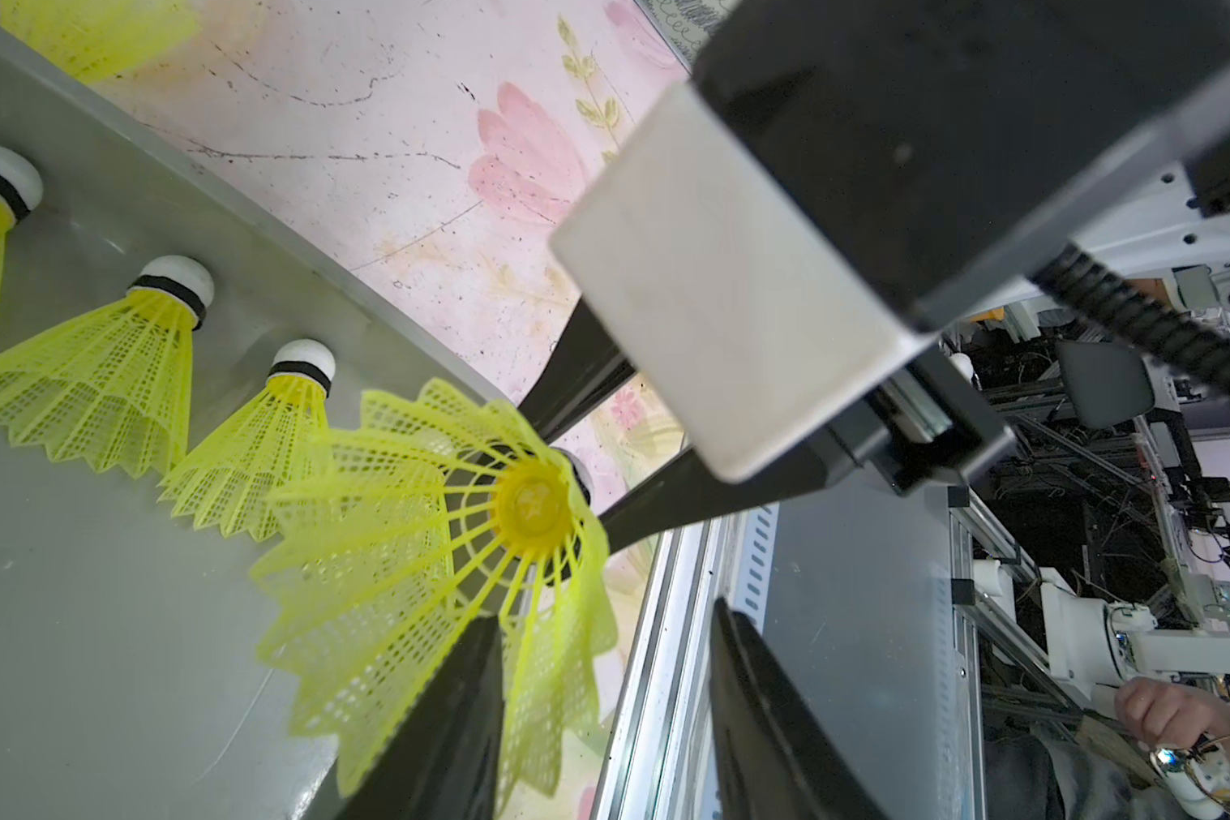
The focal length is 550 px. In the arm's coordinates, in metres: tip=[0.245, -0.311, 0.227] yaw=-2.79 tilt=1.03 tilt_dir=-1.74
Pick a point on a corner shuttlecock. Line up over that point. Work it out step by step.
Corner shuttlecock: pixel (259, 454)
Where the gripper would land: (590, 644)
Error right in the picture ≈ -0.038 m
Error up in the picture ≈ 0.048 m
Picture right, in the arm's axes = (cos(yaw), sin(yaw)) = (cos(-2.79), sin(-2.79)) = (-0.939, -0.344)
Picture up, in the arm's axes = (-sin(yaw), cos(yaw)) = (0.344, -0.939)
Move = error right × picture right + error up × picture up = -0.038 × (-0.939, -0.344) + 0.048 × (0.344, -0.939) = (0.052, -0.032) m
New position = tip + move = (0.245, -0.311) + (0.052, -0.032) = (0.297, -0.343) m
Length of the move = √(0.052² + (-0.032)²) = 0.061 m
Lined up before moving (within 0.02 m)? 0.061 ≥ 0.02, so no
